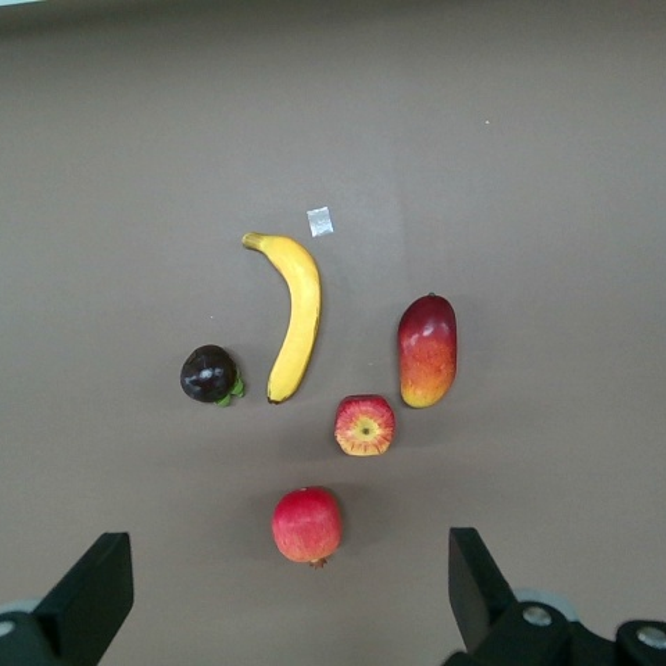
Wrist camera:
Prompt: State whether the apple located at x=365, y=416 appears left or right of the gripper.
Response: right

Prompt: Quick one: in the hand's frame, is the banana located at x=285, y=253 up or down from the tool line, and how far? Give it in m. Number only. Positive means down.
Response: -0.118

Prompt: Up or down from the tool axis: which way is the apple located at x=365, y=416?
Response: down

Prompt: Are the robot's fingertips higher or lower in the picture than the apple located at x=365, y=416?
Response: lower

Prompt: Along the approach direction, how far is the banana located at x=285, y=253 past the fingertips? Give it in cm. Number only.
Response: 43.0

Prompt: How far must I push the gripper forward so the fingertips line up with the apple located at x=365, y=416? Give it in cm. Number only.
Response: 39.3

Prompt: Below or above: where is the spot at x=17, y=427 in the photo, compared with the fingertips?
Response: above

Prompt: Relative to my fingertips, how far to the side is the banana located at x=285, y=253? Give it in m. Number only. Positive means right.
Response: -0.036

